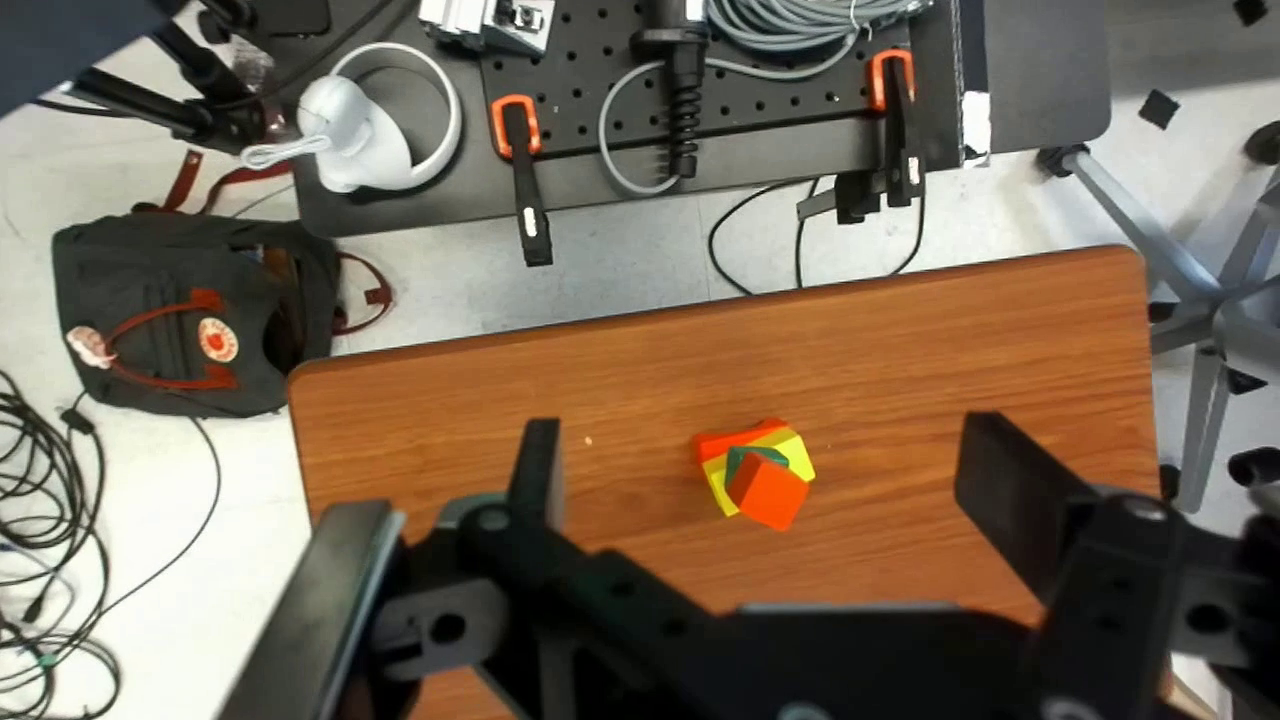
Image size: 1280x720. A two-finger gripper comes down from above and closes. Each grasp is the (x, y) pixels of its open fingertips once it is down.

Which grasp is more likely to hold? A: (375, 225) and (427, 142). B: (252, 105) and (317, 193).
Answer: B

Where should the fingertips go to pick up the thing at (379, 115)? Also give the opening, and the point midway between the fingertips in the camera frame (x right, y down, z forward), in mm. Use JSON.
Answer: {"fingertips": [[264, 82], [347, 223]], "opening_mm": 82, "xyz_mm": [-186, -115, 407]}

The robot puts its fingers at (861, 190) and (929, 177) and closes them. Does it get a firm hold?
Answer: Yes

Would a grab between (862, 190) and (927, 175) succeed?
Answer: Yes

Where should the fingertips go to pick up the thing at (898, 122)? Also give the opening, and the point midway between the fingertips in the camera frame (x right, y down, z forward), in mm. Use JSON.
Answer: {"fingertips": [[868, 135], [921, 126]], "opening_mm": 39, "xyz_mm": [180, -165, 523]}

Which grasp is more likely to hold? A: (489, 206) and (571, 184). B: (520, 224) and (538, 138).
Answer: A

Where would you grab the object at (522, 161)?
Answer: [[501, 184], [555, 179]]

